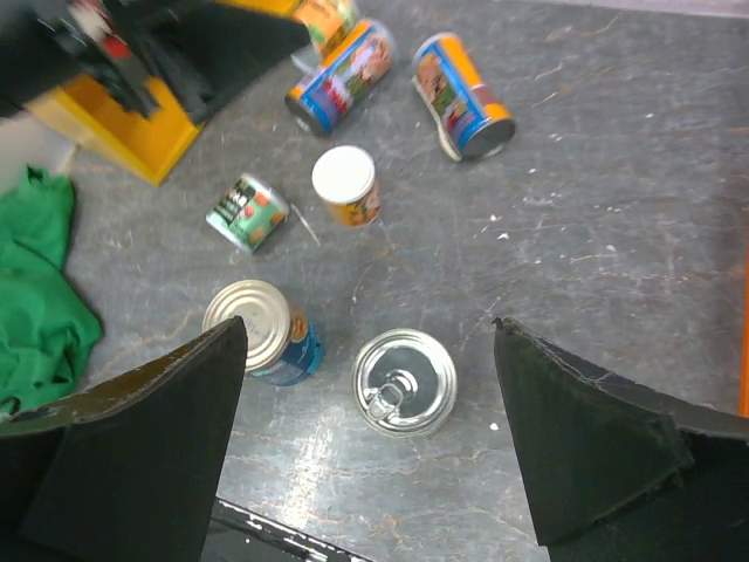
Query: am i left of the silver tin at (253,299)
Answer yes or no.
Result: no
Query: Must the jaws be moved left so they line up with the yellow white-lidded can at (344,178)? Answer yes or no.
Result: yes
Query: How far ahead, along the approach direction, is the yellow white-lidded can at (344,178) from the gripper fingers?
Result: approx. 303 millimetres
